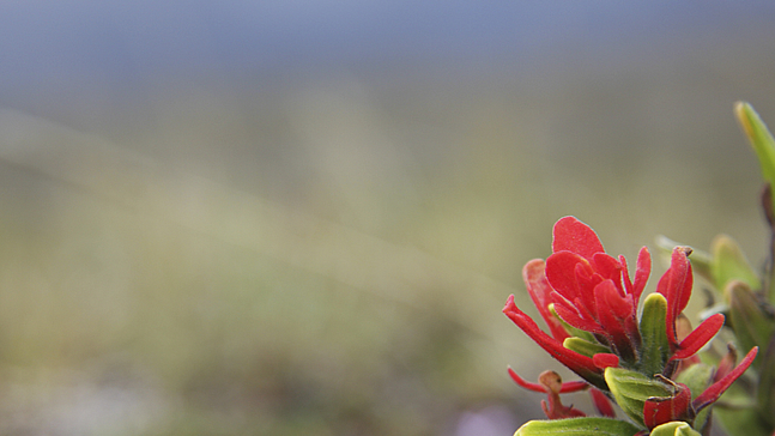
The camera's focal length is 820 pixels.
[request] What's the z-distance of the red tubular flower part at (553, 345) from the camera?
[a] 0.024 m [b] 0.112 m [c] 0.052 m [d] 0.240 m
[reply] b
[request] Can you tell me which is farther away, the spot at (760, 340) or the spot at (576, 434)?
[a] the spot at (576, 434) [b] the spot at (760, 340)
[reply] b
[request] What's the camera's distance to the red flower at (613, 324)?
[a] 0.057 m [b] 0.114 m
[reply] b
